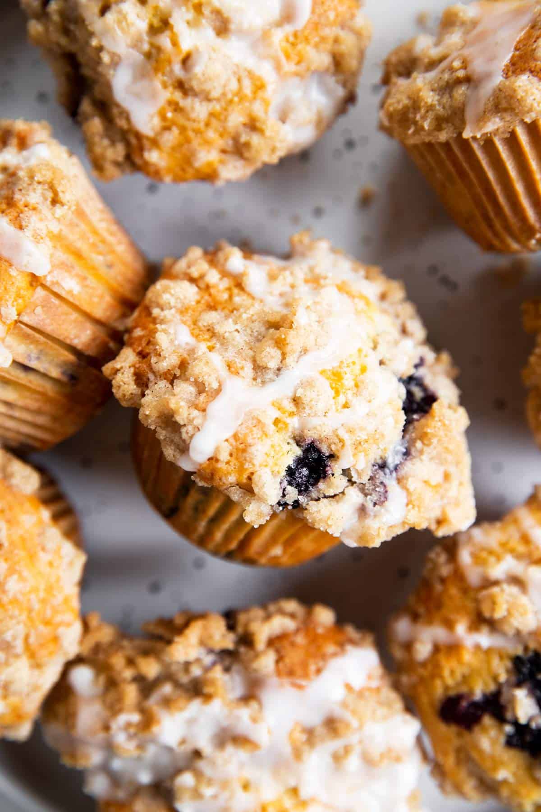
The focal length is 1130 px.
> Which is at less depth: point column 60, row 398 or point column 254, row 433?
Point column 254, row 433, I think.
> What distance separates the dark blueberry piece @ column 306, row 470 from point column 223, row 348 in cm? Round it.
Around 3cm, point to point.
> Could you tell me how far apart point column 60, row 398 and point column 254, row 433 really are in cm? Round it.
My estimate is 6cm.
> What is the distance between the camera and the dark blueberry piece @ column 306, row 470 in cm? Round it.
Its depth is about 23cm.
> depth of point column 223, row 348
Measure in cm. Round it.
23cm.
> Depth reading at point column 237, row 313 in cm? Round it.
Maybe 24cm.
